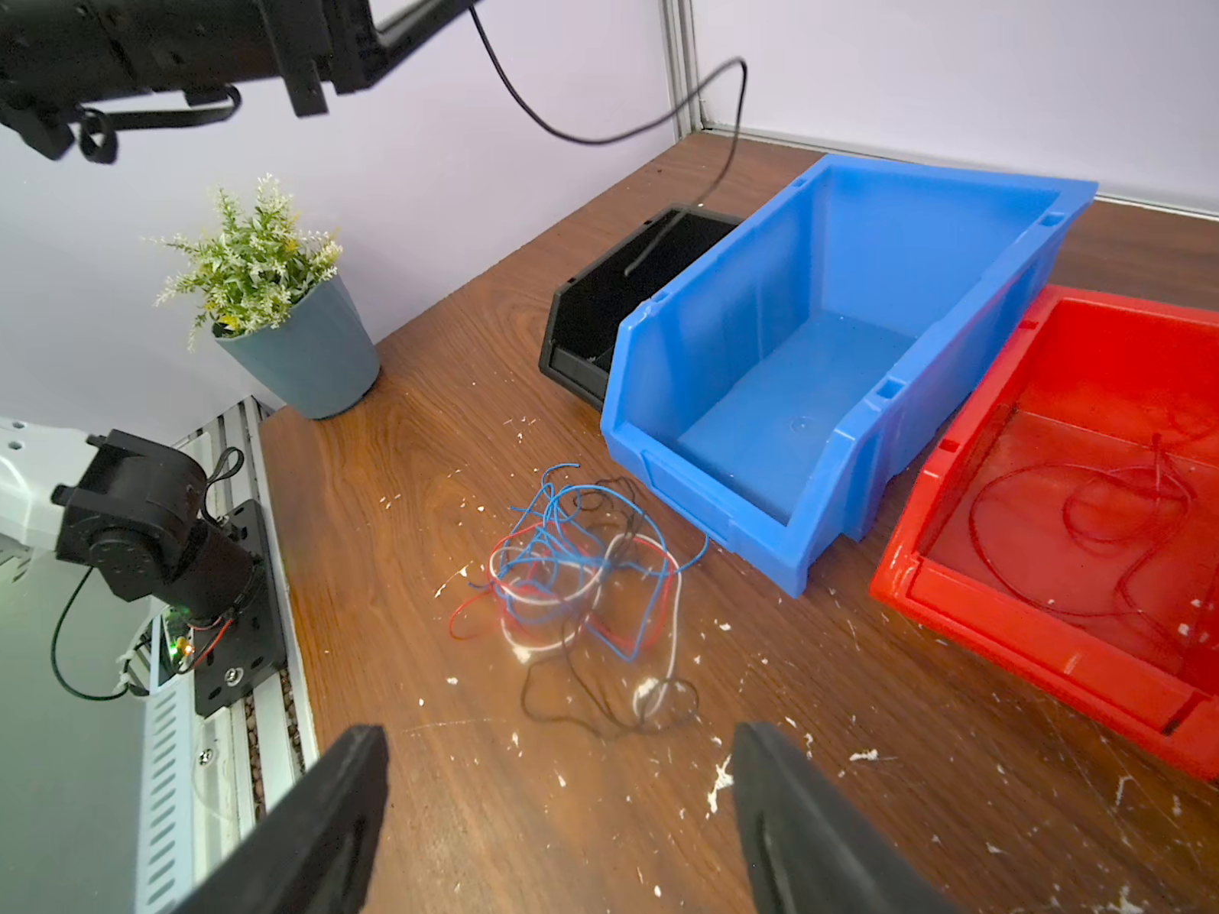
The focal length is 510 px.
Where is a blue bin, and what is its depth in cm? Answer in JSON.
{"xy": [796, 364], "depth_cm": 41.3}
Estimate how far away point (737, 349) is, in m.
0.40
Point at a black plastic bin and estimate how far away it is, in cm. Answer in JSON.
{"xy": [602, 294], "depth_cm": 46.8}
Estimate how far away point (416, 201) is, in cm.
63.8
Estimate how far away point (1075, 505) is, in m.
0.28
